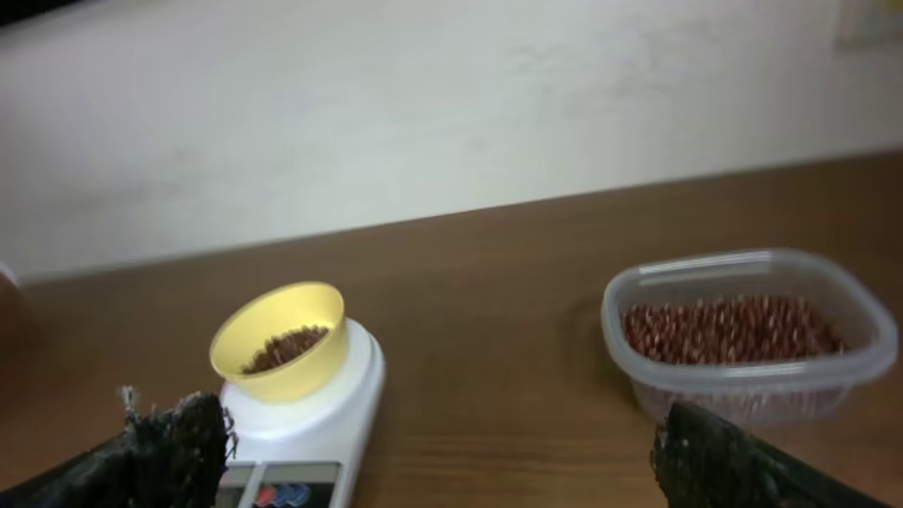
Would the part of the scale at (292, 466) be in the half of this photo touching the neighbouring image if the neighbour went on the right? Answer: no
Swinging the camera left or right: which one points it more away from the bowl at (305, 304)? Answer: right
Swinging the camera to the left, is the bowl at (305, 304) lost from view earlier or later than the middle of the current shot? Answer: later
